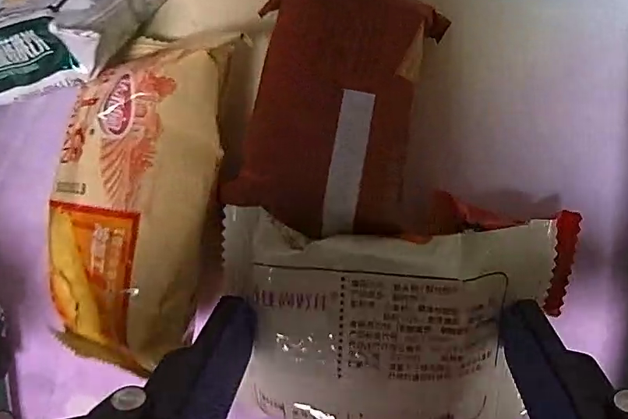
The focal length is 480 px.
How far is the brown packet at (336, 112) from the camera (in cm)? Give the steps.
True size ≈ 4.0 cm
Edges: (256, 95), (411, 129)
Size in pixels = √((411 − 256)² + (129 − 95)²) = 159 px
Distance from the camera = focal length × true size / size in pixels = 480 × 4.0 / 159 = 12.1 cm
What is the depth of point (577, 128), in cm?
13.4
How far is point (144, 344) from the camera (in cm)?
10.3
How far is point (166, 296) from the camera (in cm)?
10.9
